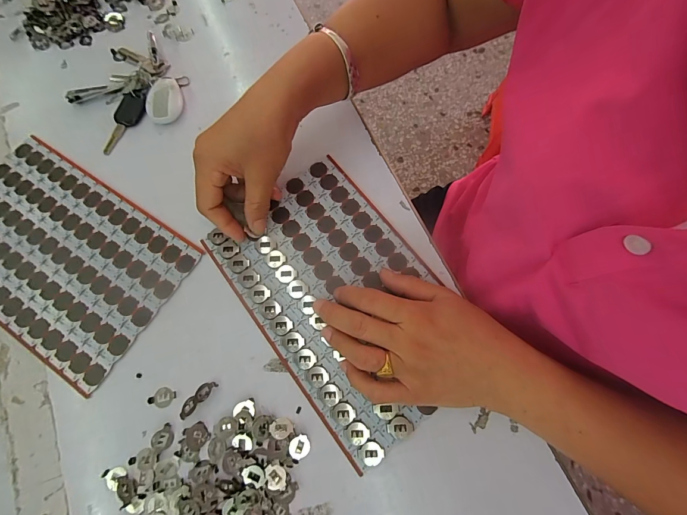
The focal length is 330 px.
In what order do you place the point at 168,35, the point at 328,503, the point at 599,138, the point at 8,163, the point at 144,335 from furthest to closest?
1. the point at 168,35
2. the point at 8,163
3. the point at 144,335
4. the point at 328,503
5. the point at 599,138

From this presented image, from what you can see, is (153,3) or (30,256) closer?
(30,256)

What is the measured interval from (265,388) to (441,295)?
6.64 inches

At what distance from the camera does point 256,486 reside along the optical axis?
259 millimetres

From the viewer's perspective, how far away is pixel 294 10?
1.352 ft

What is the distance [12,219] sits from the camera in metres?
0.34

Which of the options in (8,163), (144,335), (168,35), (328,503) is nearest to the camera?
(328,503)

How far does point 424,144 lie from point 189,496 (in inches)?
48.35

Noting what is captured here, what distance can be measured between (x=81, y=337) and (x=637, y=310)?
412mm

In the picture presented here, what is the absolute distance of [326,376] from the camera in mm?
282

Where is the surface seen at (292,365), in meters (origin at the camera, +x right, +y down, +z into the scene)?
(-0.045, 0.094, 0.288)

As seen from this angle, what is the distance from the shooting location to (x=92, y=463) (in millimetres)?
270

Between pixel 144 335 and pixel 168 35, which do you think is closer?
pixel 144 335

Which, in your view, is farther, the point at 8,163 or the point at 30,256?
the point at 8,163

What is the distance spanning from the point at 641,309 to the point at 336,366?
8.23 inches

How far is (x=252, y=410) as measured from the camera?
276mm

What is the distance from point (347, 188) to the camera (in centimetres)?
33.8

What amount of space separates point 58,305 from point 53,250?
0.188 ft

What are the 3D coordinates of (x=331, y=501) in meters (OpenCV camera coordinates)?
(-0.010, 0.191, 0.259)

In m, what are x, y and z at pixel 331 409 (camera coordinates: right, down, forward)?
(-0.010, 0.126, 0.275)

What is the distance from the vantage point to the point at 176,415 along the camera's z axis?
10.97 inches

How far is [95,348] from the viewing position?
297mm

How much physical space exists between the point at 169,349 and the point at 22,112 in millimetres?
336
